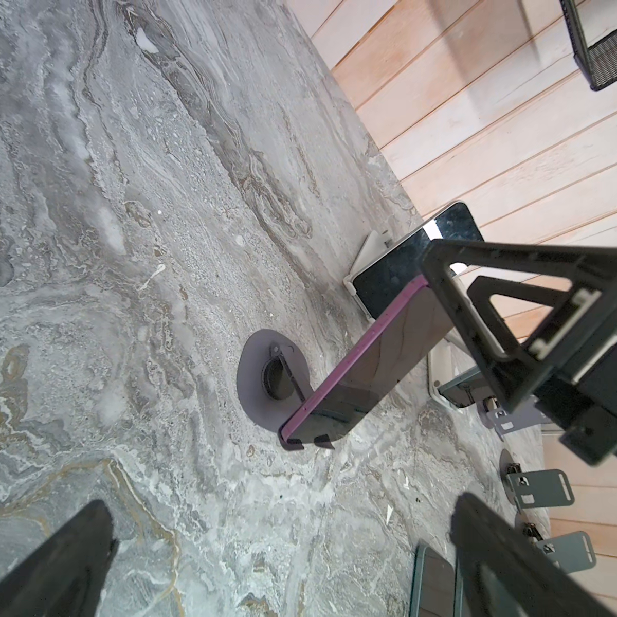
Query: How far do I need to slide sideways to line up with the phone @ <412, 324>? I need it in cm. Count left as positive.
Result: -8.3
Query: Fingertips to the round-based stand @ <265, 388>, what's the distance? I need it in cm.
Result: 20.6
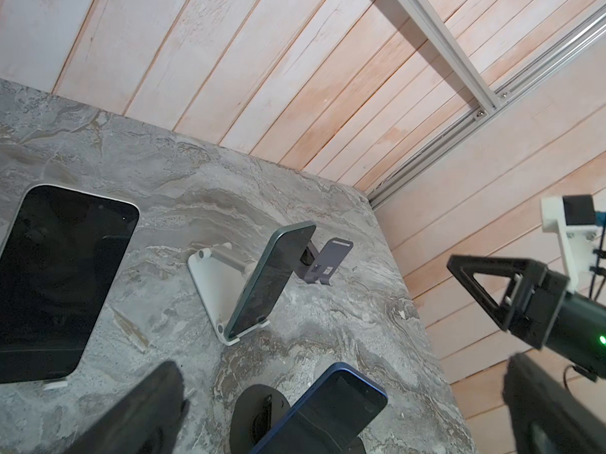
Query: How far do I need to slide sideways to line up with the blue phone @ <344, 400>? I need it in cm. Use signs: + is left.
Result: -0.4
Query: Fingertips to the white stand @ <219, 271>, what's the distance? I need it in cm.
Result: 38.2
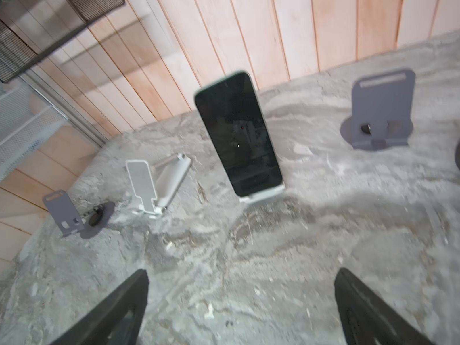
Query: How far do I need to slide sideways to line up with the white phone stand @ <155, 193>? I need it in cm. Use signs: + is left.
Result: 14.4
